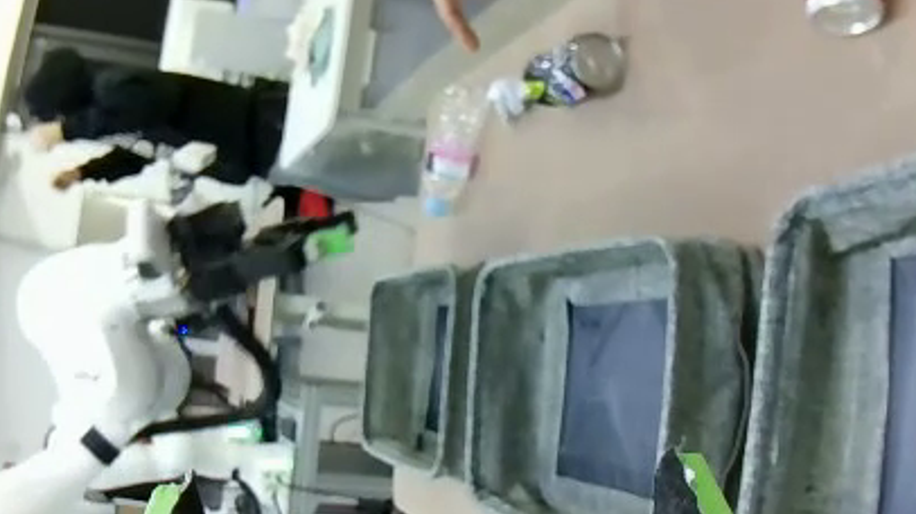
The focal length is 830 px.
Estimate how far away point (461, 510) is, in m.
0.934
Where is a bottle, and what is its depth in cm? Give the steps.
Pixel: (456, 122)
Edge pixels: (438, 216), (462, 87)
Size in the image = sqrt((462 - 438)^2 + (216 - 87)^2) = 131 px
Actual size: about 16.8 cm
Depth = focal length * actual size / size in the image = 830 * 16.8 / 131 = 106.4 cm
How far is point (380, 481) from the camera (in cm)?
243.2
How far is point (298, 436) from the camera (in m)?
2.241
